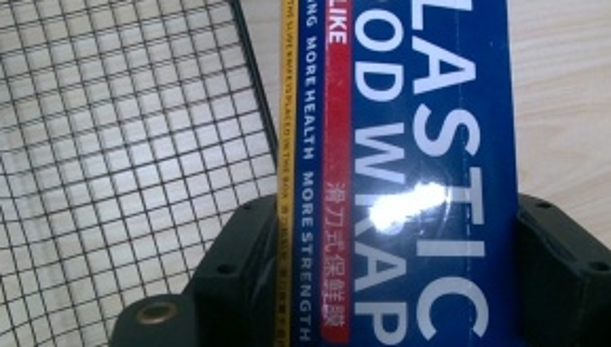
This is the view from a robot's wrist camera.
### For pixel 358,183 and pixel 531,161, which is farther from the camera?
pixel 531,161

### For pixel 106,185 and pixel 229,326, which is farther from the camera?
pixel 106,185

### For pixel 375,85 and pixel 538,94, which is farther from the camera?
pixel 538,94

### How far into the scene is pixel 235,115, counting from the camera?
27.0cm

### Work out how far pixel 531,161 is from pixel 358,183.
22.7cm

